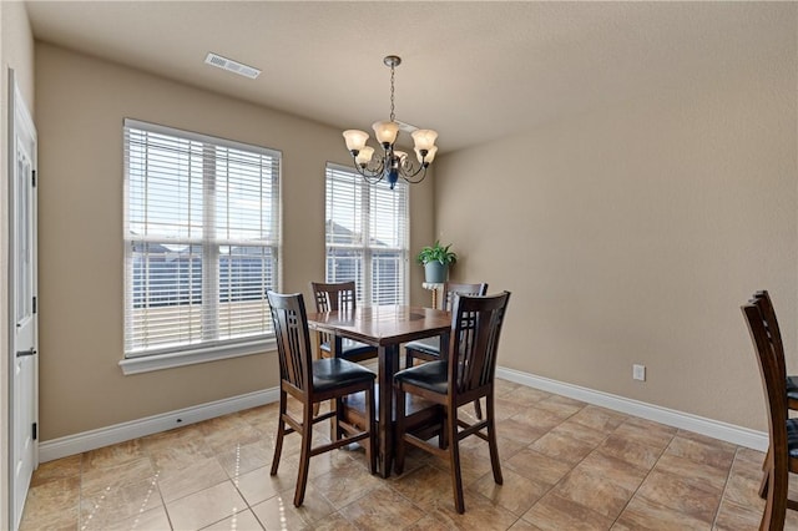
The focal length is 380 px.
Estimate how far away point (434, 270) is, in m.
4.541
